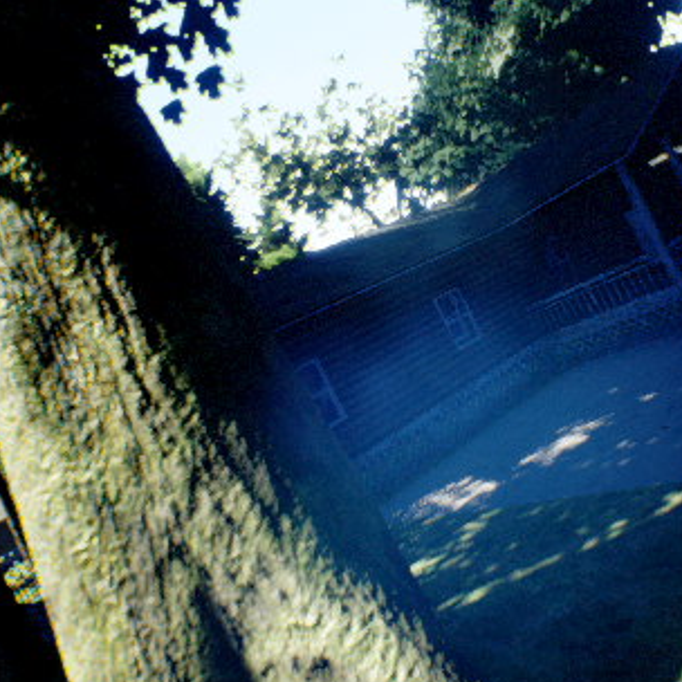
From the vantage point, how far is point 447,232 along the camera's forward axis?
805 inches

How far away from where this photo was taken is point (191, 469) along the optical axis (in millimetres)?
6012

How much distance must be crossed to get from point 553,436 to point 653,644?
26.8ft

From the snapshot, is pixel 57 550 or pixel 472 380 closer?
pixel 57 550

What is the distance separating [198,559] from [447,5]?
5170cm

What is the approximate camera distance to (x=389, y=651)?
17.0 ft

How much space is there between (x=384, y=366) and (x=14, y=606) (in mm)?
9654

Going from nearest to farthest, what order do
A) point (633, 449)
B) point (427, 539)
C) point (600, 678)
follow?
point (600, 678) → point (633, 449) → point (427, 539)

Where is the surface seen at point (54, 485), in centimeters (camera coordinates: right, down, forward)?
(-235, 119, 639)

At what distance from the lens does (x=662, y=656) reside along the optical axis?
220 inches

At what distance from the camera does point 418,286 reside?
61.9 feet

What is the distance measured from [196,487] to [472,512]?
6.98 metres

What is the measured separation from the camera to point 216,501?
5.90 metres

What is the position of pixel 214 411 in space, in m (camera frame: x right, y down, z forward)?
(-1.00, 0.56, 6.04)

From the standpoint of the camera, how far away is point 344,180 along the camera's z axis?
65.6 meters

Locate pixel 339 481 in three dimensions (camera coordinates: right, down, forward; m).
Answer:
(0.02, 1.22, 6.46)

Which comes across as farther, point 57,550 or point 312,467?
point 57,550

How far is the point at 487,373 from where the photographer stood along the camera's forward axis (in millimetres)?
19079

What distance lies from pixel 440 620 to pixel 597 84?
4461cm

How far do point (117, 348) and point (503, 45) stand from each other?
44956 millimetres

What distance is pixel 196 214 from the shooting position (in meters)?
6.99

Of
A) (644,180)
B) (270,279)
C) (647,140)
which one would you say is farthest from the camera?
(644,180)

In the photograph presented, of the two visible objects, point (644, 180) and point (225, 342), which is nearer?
point (225, 342)
